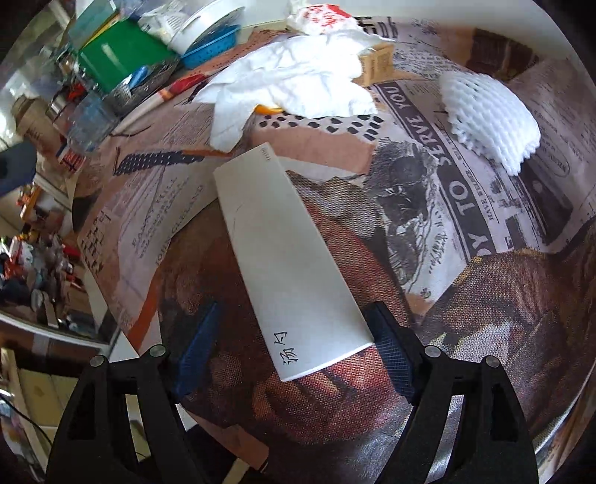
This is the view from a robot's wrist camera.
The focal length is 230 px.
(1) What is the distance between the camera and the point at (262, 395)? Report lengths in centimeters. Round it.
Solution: 11 cm
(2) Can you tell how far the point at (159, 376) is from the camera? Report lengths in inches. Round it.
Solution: 2 in
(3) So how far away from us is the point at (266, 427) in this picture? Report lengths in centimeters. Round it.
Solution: 10 cm
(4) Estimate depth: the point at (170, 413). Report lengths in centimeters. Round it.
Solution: 4 cm
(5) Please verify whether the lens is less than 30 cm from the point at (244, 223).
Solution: yes
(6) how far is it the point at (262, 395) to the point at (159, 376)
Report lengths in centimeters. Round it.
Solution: 7 cm
